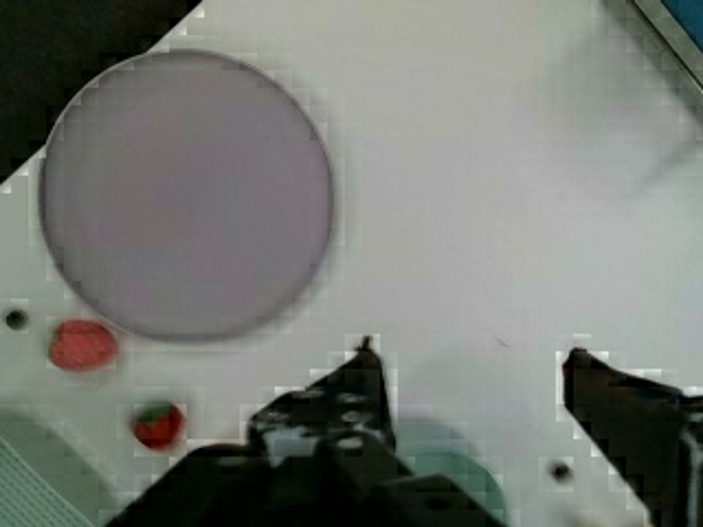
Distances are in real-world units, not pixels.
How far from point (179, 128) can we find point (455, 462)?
33.9 cm

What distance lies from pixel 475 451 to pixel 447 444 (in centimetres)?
2.3

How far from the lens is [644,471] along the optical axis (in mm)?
141

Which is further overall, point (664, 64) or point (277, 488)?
point (664, 64)

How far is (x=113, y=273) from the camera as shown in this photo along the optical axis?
524 mm

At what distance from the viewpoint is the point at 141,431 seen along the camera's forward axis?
0.538 meters

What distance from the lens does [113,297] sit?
0.525 meters

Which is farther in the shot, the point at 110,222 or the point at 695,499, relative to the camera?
the point at 110,222

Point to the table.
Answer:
(484, 220)

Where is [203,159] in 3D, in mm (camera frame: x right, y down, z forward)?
(-115, -81, 524)

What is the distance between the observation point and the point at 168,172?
0.524 m

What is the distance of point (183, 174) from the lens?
20.64 inches

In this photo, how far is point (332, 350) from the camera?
537mm

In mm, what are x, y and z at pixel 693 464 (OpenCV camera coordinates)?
(61, 36, 122)

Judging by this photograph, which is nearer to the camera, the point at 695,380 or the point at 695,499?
the point at 695,499

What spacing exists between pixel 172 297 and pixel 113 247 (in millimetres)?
60

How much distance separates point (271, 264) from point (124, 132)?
0.151m

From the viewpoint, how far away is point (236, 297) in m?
0.528
